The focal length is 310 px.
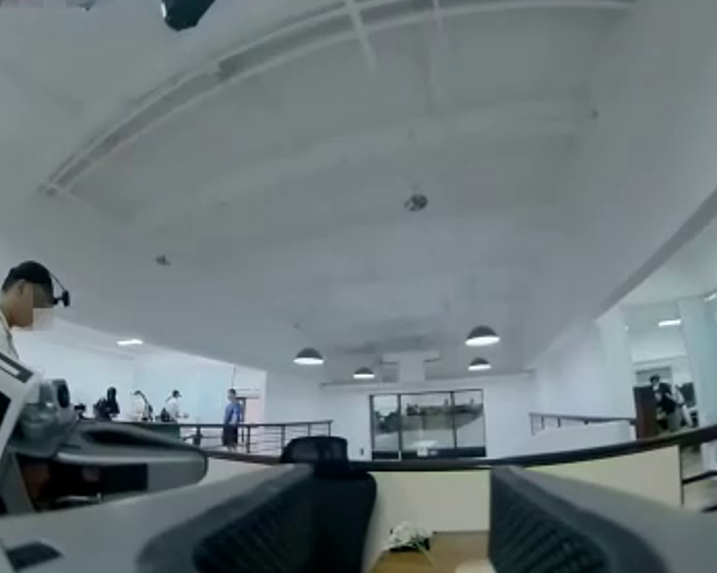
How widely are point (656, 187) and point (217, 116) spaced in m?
3.464

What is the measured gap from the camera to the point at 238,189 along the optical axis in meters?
3.401

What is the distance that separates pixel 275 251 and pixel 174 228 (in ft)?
4.727

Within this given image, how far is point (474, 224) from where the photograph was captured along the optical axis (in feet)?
12.799

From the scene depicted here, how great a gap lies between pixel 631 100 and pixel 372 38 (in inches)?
73.98

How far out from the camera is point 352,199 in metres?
3.606

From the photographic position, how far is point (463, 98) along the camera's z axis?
231.3 cm

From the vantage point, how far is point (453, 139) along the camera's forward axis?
8.880ft

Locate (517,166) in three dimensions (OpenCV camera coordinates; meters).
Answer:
(1.631, -1.289, 2.921)

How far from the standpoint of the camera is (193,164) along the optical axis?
3063 mm

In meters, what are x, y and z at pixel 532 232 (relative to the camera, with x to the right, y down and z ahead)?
(2.409, -0.791, 3.950)

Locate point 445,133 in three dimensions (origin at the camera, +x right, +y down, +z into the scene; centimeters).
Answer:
(76.4, -141.8, 265.7)

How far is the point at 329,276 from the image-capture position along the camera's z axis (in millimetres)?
5226

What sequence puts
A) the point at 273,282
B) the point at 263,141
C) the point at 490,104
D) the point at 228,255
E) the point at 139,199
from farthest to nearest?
1. the point at 273,282
2. the point at 228,255
3. the point at 139,199
4. the point at 263,141
5. the point at 490,104

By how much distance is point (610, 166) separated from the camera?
2051 mm

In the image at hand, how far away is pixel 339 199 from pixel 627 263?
9.797 ft

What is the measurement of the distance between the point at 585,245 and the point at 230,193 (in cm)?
398.0

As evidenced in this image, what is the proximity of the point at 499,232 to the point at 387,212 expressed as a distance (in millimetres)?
1602

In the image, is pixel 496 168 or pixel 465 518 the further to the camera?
pixel 496 168

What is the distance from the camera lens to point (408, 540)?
93.0 centimetres

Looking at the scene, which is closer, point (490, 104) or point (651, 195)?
point (651, 195)

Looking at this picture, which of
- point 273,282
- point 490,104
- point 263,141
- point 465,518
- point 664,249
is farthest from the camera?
point 273,282

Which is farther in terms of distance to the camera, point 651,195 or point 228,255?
point 228,255
